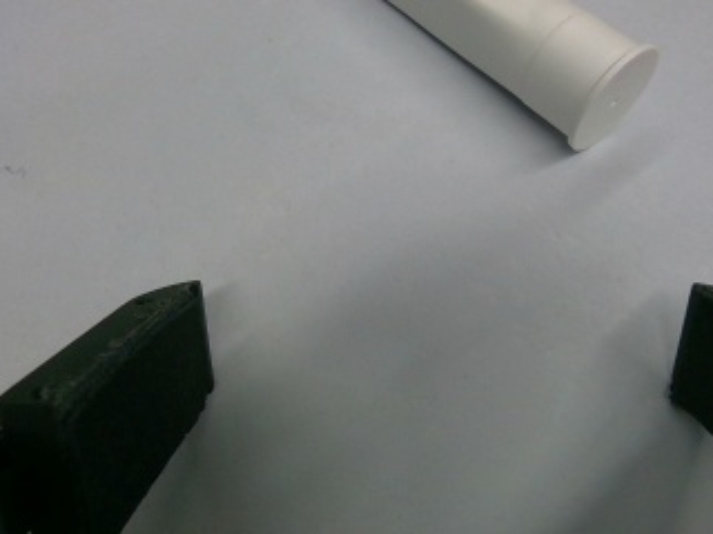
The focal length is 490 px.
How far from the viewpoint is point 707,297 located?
0.071 meters

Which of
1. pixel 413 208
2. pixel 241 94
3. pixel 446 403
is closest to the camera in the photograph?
pixel 446 403

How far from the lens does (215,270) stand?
0.116 metres

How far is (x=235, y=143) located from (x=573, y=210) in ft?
0.293

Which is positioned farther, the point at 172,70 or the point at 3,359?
the point at 172,70

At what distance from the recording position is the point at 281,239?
11.8 centimetres

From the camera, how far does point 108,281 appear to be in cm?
11.7

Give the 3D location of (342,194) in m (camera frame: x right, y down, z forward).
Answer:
(-0.003, -0.018, 0.122)

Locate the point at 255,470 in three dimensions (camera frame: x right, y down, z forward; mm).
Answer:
(-20, 40, 96)

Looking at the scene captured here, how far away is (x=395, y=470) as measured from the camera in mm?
93

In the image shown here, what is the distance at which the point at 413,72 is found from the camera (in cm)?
13.9

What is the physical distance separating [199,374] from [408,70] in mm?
102

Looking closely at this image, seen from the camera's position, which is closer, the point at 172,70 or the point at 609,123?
the point at 609,123

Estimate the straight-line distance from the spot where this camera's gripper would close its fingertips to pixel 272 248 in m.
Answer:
0.041

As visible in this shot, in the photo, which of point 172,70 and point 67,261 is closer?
point 67,261

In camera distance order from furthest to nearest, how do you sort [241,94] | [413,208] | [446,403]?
[241,94]
[413,208]
[446,403]

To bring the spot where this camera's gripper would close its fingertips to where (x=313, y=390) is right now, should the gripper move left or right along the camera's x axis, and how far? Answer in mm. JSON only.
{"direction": "left", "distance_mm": 29}

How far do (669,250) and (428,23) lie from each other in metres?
0.088

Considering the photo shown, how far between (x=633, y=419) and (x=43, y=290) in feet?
0.435

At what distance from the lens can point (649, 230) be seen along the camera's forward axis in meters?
0.111

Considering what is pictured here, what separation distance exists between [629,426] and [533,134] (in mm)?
76

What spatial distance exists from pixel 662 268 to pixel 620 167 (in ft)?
0.096

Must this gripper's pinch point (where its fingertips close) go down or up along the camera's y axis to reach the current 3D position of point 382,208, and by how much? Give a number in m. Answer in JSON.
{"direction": "up", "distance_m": 0.022}

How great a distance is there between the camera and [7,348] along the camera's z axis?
112 millimetres

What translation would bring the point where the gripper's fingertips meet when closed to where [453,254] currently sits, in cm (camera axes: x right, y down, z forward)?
(0.3, -1.0, 0.0)

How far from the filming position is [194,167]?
129 millimetres

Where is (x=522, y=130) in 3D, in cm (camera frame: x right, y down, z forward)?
(4.5, -3.7, 12.7)
